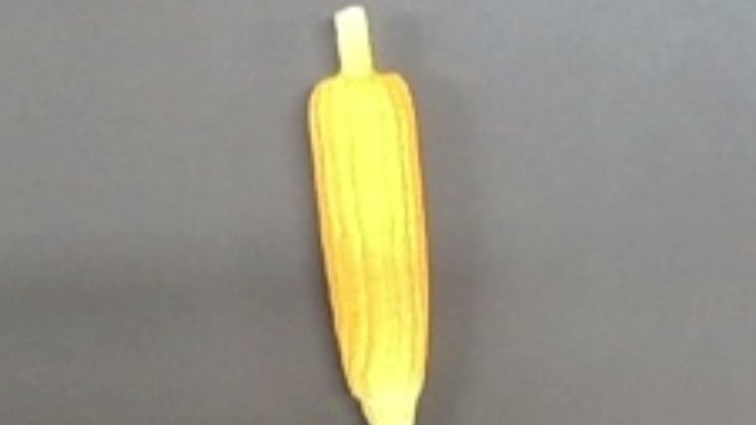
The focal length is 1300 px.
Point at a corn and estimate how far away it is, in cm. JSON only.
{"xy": [369, 168], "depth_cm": 58.0}
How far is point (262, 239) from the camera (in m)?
0.625
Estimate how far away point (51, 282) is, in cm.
63.0
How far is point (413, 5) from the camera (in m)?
0.605
